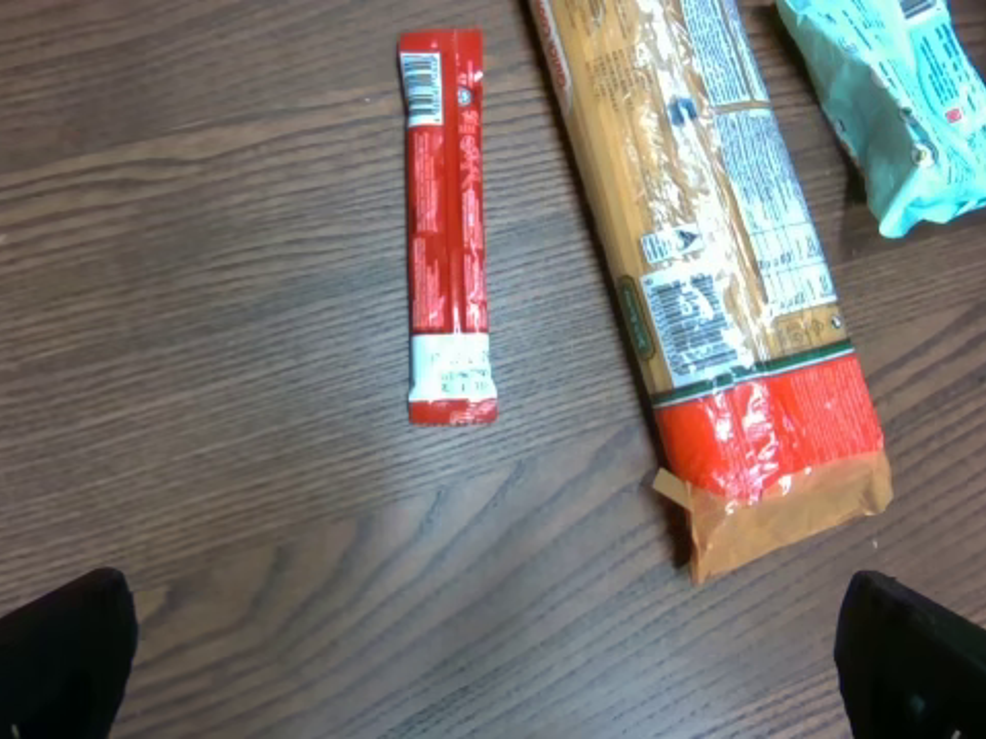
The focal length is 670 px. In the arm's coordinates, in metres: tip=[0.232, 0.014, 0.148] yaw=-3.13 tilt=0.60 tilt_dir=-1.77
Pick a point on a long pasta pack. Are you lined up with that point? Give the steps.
Long pasta pack: pixel (769, 428)
Going straight down, the gripper lands at: (412, 513)
Gap right in the image: about 0.129 m
Gap up in the image: about 0.034 m
Image right, in the arm's axes = (cos(yaw), sin(yaw)) = (cos(-3.13), sin(-3.13)) = (-1.000, -0.012)
Image up, in the arm's axes = (-sin(yaw), cos(yaw)) = (0.012, -1.000)
Move = gap right * image right + gap up * image up = 0.129 * (-1.000, -0.012) + 0.034 * (0.012, -1.000) = (-0.129, -0.036) m
Target = tip + move = (0.232, 0.014) + (-0.129, -0.036) = (0.103, -0.022) m
Distance to move = sqrt((-0.129)^2 + (-0.036)^2) = 0.134 m
Lined up (within 0.02 m)? 0.134 >= 0.02, so no
